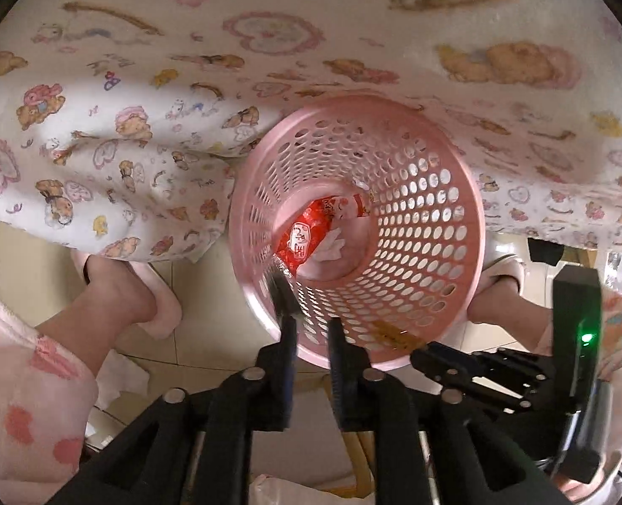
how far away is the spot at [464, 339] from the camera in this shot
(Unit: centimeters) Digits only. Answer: 49.2
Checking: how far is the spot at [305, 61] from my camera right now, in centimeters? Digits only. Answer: 8.8
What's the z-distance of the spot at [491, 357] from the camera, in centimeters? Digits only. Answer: 15.9
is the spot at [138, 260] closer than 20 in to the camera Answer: yes
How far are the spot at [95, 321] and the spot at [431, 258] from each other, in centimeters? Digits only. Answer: 40.7
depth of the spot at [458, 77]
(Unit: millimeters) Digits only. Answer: 62
